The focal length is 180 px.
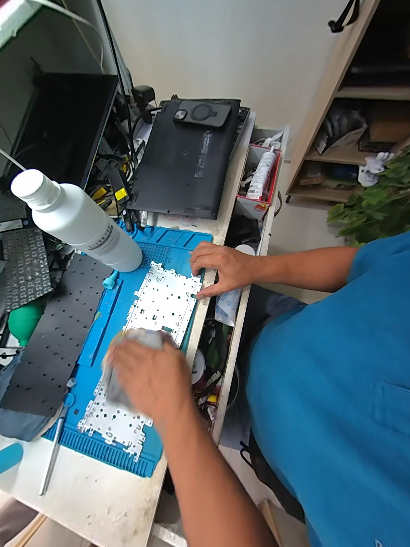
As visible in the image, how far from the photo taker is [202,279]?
15.86 inches

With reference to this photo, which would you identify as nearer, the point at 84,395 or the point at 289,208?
the point at 84,395

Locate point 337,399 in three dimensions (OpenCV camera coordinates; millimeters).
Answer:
(140, 134, 187)

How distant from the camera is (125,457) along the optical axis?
31.7cm

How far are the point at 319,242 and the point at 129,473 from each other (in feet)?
4.664

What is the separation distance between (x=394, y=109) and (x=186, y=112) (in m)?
1.018

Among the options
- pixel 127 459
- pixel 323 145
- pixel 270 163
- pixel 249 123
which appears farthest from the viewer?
pixel 323 145

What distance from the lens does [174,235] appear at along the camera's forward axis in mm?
442

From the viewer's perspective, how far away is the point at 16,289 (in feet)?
1.220

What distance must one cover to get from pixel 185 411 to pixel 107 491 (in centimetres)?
23.6

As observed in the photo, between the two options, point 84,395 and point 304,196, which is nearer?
point 84,395

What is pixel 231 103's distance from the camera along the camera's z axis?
18.66 inches

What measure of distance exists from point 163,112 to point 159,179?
0.782 feet

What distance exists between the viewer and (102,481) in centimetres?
31.2

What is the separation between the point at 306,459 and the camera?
198 millimetres

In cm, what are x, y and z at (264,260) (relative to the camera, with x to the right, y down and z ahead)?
(12.4, -2.7, 36.9)

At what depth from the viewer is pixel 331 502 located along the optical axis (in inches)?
6.36

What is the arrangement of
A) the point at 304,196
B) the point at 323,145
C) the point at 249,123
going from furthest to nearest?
the point at 304,196 > the point at 323,145 > the point at 249,123

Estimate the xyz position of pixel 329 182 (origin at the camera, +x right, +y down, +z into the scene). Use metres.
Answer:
(0.753, -0.546, 1.065)

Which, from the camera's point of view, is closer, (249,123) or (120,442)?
(120,442)

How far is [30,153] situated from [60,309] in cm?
41.9

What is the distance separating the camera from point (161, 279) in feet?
1.332

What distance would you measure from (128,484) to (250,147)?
78.9 centimetres
